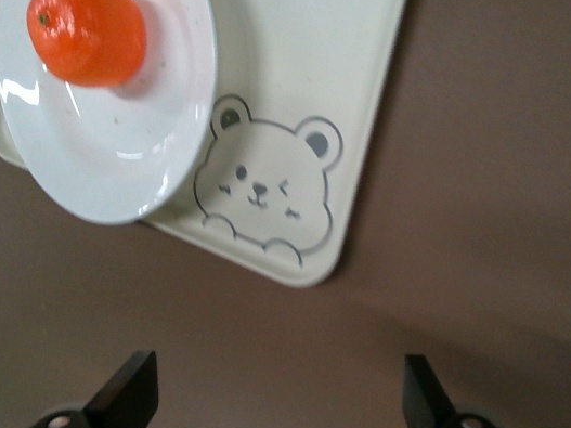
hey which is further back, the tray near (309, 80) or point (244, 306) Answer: Point (244, 306) is further.
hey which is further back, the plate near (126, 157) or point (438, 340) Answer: The plate near (126, 157) is further.
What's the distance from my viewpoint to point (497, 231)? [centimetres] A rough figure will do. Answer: It's about 23 centimetres away.
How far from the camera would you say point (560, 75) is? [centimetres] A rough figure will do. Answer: It's 20 centimetres away.
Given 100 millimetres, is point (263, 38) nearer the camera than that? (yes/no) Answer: No
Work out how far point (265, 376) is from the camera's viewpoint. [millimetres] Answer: Depth: 325 millimetres.
